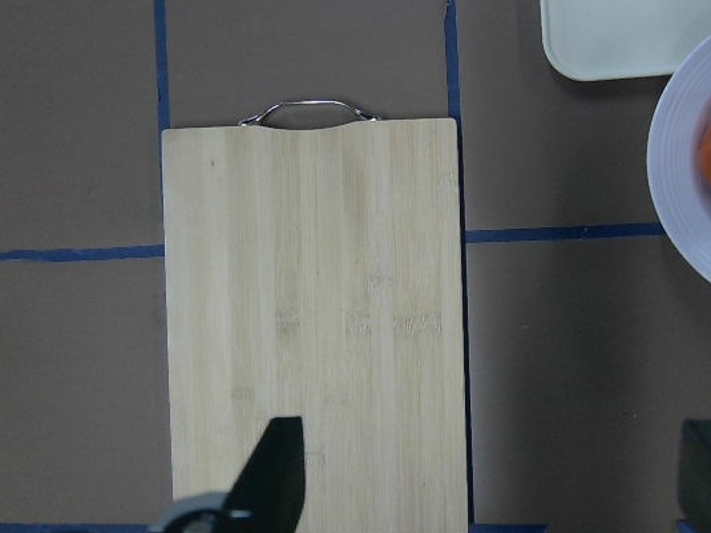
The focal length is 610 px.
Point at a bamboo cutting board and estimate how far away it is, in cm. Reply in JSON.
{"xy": [314, 239], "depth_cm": 50.5}
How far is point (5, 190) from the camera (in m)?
0.531
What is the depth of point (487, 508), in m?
0.502
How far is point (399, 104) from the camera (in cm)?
50.2
